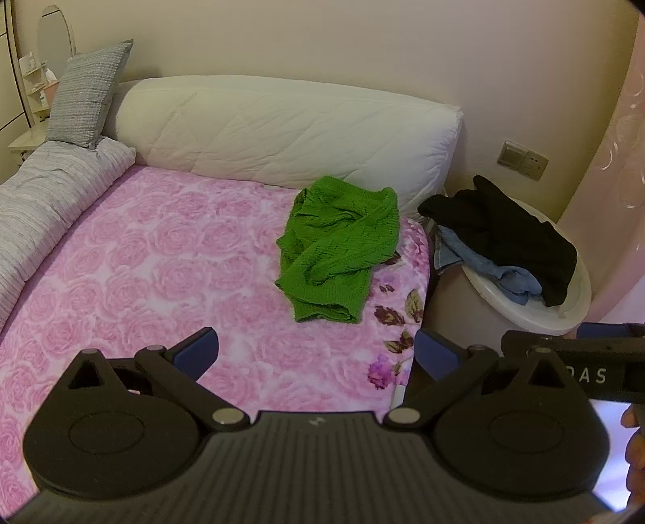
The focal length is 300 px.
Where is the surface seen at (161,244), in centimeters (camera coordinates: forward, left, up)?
(66.1, 37.5, 3.5)

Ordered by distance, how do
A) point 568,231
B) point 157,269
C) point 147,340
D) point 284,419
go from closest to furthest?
point 284,419
point 147,340
point 157,269
point 568,231

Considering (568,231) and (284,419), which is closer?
(284,419)

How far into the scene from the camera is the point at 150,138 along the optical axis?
2.671 feet

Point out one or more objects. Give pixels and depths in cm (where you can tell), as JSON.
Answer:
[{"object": "grey striped quilt", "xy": [48, 202]}, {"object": "grey cushion", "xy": [89, 92], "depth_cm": 66.6}, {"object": "pink rose-patterned bed", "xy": [161, 262], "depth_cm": 62.5}, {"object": "long white bolster", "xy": [282, 128], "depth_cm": 71.9}, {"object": "crumpled green knit sweater", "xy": [338, 249], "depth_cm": 60.0}]

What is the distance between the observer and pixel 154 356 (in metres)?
0.086

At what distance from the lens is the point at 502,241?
568 millimetres

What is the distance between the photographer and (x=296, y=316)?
546 millimetres

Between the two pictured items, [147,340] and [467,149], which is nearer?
[147,340]

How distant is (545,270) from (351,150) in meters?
0.541

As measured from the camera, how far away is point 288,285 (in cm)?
55.5

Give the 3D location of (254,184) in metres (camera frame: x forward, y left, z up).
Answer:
(0.811, 0.172, 0.206)

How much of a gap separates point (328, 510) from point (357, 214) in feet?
2.083

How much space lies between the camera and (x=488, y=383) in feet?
0.250

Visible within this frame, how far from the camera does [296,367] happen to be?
48.4 centimetres

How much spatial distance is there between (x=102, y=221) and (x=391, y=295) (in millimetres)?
807

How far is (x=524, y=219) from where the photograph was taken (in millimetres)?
641

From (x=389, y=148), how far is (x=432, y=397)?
0.700m
